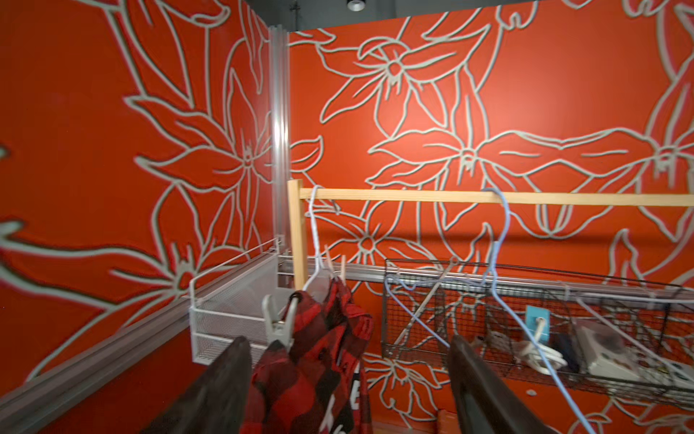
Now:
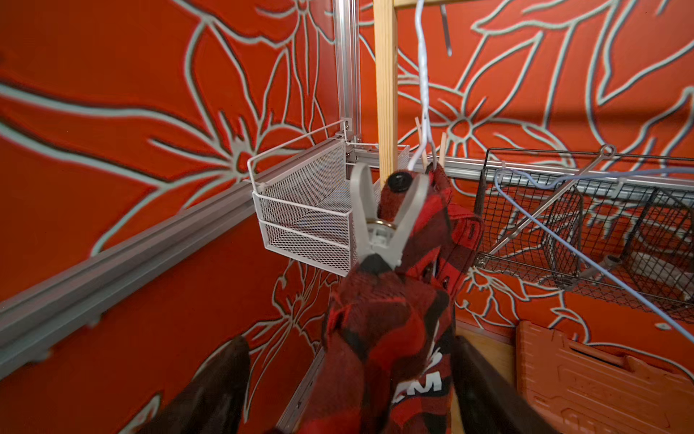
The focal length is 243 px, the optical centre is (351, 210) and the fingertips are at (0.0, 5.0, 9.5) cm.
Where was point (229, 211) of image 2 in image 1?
[164, 327]
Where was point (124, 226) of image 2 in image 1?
[66, 349]
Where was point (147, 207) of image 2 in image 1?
[92, 328]
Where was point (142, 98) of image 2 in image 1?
[113, 240]
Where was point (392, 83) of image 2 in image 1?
[300, 229]
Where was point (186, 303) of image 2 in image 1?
out of view
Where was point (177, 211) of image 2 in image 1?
[117, 329]
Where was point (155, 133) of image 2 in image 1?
[117, 265]
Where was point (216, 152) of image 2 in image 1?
[163, 275]
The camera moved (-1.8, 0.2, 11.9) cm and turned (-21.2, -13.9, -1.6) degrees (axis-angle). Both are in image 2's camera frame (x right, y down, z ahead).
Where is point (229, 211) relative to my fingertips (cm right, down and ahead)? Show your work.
In image 1: (164, 327)
Lens distortion: small, but non-square pixels can throw off triangulation
Estimated depth ≈ 28.7 cm
Right of the camera = (x − centre x) × depth ÷ focal length = (229 − 351) × 28.7 ÷ 243 = -14.4 cm
Down from the camera = (y − centre y) × depth ÷ focal length = (211 − 210) × 28.7 ÷ 243 = 0.1 cm
Offset = (right, down, depth) − fingertips = (-14.4, 0.1, 28.7) − (0.0, 5.0, 9.5) = (-14.4, -4.9, 19.2) cm
Between the fingers? no
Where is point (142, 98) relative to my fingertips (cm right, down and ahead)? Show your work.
In image 1: (113, 240)
Lens distortion: small
Without the rotation = (113, 240) rotated by (21.2, 13.9, 1.6) degrees = (204, 146)
Shift in x = 204 − 142 = 62 px
Pixels from centre = 204 − 351 = -147 px
Depth = (focal length × move right − pixels from centre × move ahead) ÷ shift = (243 × (-1.8) − (-147) × 11.9) ÷ 62 = (-437.4 − (-1749.3)) ÷ 62 = 1311.9 ÷ 62 = 21.2 cm
Right of the camera ≈ -18.3 cm
Down from the camera ≈ -9.1 cm
Offset = (right, down, depth) − fingertips = (-18.3, -9.1, 21.2) − (0.0, 5.0, 9.5) = (-18.3, -14.1, 11.7) cm
Between the fingers? no
